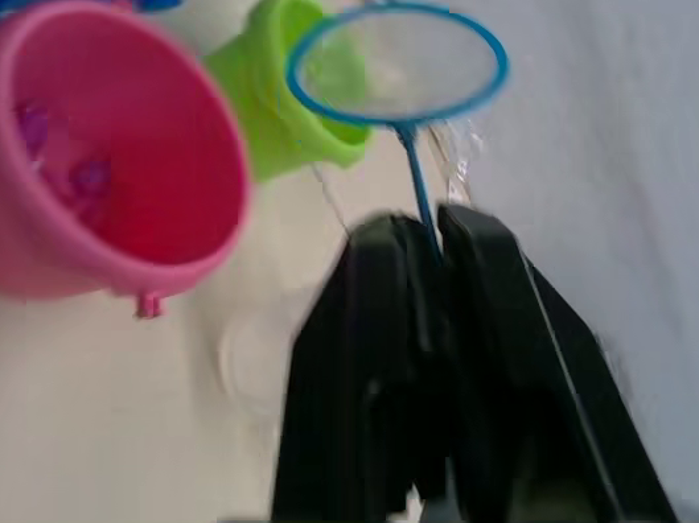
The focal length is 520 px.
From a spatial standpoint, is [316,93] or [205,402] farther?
[205,402]

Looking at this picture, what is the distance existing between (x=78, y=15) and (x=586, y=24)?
0.710 meters

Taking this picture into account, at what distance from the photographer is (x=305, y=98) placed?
0.175 meters

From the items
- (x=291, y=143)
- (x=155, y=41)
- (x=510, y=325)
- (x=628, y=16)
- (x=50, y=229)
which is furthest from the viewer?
(x=628, y=16)

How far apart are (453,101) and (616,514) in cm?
13.1

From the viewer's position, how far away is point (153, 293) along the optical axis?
0.191m

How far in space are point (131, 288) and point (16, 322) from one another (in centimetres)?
9.7

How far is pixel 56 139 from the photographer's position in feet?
0.809

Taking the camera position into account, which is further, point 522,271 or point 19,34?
point 19,34

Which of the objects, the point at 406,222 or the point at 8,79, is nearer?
the point at 406,222

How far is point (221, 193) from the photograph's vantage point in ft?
0.812

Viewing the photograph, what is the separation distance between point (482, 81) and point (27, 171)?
0.478ft

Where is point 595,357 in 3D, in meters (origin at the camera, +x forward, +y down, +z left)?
(0.063, 0.012, -0.030)

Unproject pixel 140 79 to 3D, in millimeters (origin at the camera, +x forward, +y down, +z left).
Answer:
(234, -82, 94)

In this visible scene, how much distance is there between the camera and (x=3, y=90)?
16.4cm

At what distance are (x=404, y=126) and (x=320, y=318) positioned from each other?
0.368 feet

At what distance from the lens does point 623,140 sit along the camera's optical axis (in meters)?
0.751

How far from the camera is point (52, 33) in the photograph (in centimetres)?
19.0

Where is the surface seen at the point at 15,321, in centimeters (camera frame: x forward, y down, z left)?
(24.2, 2.7, 15.3)

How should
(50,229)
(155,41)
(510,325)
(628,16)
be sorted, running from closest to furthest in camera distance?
(510,325), (50,229), (155,41), (628,16)

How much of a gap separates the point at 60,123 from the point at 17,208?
0.098 metres

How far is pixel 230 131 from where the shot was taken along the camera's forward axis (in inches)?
9.62

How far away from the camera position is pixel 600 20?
0.692 m
